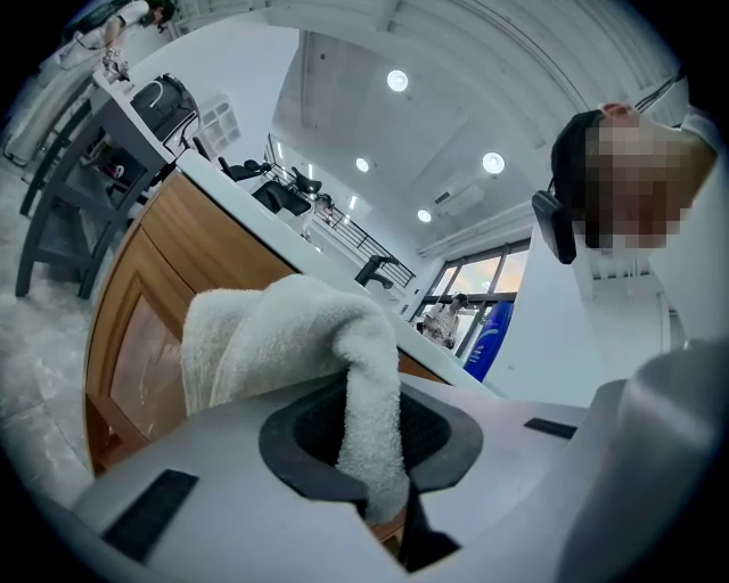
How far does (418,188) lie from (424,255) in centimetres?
310.8

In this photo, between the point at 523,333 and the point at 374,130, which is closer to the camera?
the point at 523,333

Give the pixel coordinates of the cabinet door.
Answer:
(141, 295)

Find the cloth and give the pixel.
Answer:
(272, 335)

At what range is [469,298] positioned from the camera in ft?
14.40

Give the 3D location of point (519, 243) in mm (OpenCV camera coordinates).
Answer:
(4594, -1408, 3975)

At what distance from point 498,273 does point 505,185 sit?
2714mm

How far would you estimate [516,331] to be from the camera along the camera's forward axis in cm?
244.4

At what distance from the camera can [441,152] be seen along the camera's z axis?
14.431 feet

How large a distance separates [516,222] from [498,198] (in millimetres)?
1011

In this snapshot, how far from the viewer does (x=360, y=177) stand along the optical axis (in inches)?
276.46

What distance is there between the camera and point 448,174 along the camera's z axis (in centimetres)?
487.0

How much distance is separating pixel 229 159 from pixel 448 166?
20.535ft

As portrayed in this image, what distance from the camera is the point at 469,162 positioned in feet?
13.36

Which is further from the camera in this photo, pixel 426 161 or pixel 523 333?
pixel 426 161

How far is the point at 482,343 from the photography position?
296mm

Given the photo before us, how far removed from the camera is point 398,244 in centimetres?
793.4

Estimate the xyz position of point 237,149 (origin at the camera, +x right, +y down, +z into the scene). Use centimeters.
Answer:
(-289.3, -322.0, 271.9)

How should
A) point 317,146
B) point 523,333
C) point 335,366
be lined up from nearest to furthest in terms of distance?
point 335,366 → point 523,333 → point 317,146
